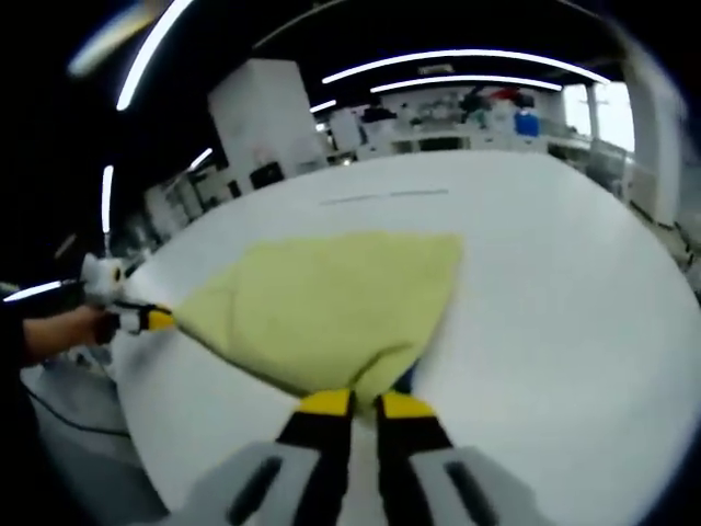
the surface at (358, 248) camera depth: 0.268 meters.
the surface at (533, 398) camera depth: 0.095 meters.
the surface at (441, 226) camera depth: 0.285 meters.
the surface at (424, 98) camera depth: 4.420 meters.
